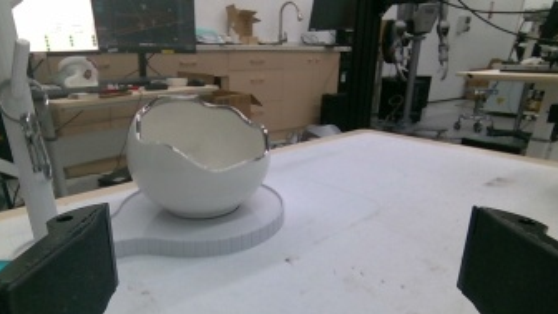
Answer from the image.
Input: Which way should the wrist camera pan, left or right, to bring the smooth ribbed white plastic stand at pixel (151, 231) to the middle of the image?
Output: left
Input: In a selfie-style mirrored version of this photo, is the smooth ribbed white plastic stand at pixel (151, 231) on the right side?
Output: yes
